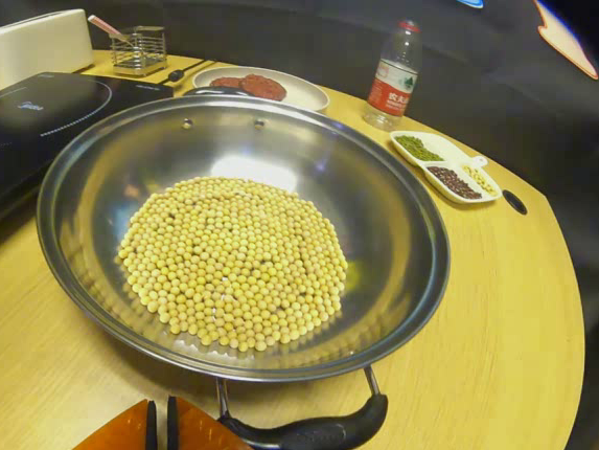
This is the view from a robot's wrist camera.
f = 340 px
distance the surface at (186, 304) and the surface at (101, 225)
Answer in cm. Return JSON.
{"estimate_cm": 9.0}

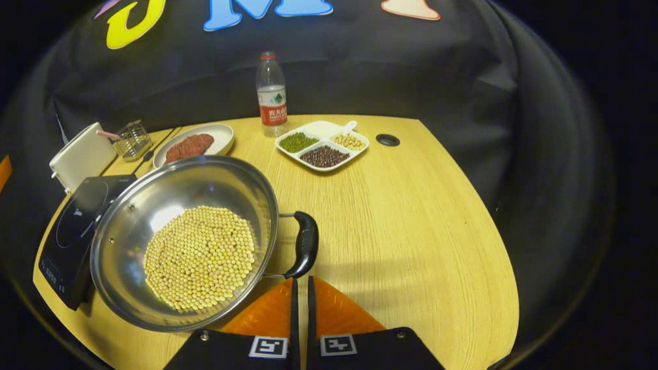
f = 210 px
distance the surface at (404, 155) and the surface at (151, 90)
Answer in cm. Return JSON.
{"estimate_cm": 79.1}

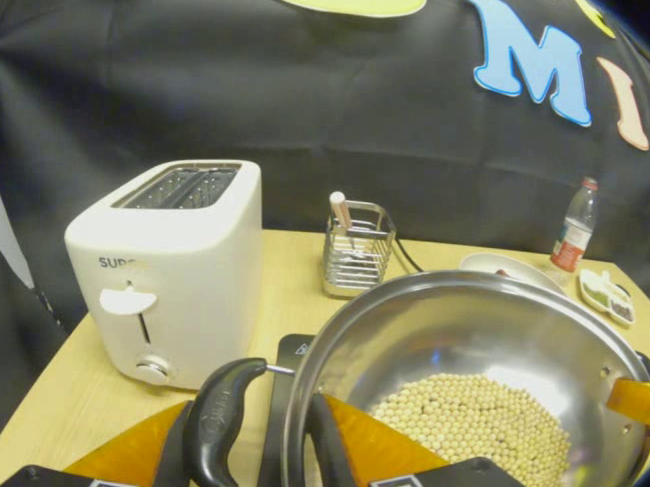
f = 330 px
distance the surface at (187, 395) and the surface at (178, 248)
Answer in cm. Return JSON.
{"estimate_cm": 17.0}

